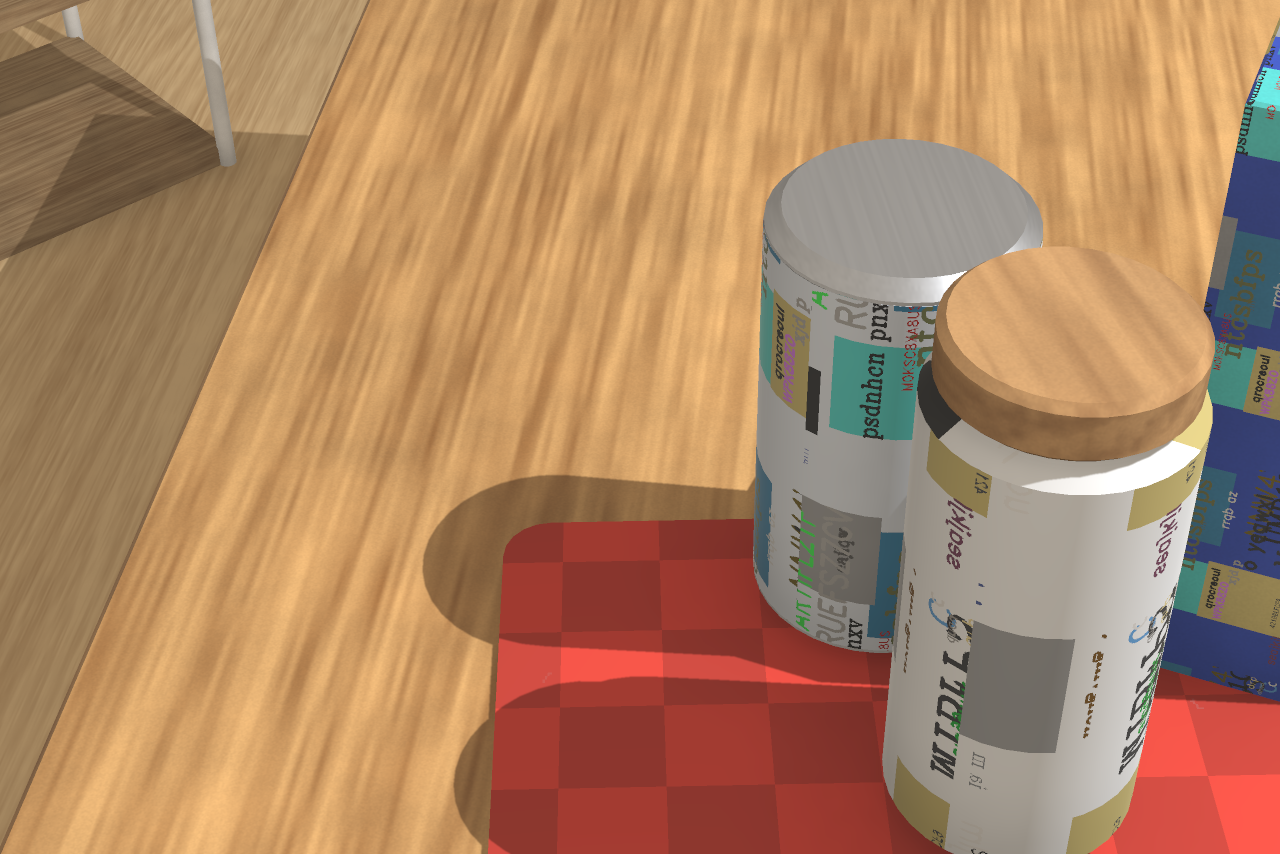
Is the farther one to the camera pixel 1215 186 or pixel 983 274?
pixel 1215 186

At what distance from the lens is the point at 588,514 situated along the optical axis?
23.49 inches

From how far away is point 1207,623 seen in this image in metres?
0.53

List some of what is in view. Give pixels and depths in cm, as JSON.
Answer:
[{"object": "jar", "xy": [1042, 547], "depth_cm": 42.3}]

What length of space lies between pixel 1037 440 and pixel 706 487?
20.5 cm

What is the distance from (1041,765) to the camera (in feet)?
1.53

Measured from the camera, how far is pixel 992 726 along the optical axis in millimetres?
460

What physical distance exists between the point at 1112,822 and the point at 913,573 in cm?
8.7

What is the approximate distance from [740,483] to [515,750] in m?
0.12

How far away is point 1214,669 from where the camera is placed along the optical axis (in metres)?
0.54

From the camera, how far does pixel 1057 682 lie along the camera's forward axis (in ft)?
1.47

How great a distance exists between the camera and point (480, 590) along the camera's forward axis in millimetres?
574

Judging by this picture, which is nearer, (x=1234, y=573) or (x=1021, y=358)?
(x=1021, y=358)

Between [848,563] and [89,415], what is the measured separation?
1256 mm

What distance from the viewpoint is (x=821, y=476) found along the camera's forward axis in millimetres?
513

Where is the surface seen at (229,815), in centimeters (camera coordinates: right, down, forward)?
(-10.1, 9.6, 51.5)

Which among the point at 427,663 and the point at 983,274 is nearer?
the point at 983,274

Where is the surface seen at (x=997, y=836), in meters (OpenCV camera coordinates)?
(0.083, 0.095, 0.483)
